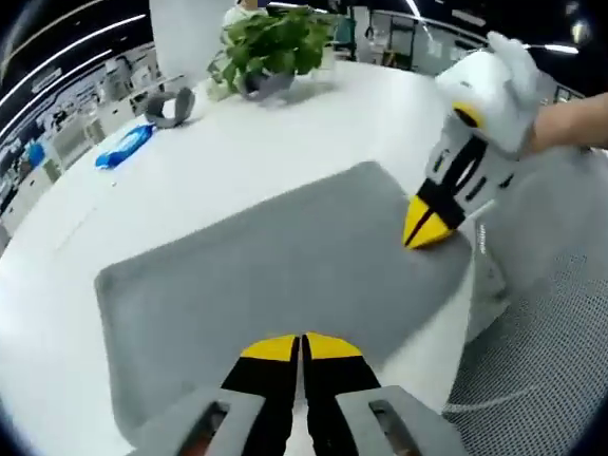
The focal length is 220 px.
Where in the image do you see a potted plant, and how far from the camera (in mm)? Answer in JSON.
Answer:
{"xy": [272, 41], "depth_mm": 442}

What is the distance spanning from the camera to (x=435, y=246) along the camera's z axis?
0.21 meters

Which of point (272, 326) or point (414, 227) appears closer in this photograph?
point (272, 326)

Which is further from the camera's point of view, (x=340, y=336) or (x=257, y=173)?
(x=257, y=173)

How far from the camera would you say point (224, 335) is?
0.514 ft

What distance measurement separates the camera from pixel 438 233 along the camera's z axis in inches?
6.86

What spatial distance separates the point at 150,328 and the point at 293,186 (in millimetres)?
231

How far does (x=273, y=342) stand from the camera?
9.4 cm

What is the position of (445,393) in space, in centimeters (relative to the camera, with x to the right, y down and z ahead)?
(11.4, 13.3, 11.5)

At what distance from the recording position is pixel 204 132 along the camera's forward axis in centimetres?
43.0

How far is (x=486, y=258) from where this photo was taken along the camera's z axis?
19.8 centimetres

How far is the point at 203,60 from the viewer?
2095mm

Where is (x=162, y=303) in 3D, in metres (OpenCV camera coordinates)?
(-0.135, 0.070, 0.172)

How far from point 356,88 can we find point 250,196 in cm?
66.4

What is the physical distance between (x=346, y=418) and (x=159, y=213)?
0.999 ft

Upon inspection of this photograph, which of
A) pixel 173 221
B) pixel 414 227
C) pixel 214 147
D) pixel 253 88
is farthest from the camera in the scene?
pixel 253 88

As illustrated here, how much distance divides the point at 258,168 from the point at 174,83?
318.3 centimetres

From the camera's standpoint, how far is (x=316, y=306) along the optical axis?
0.573ft
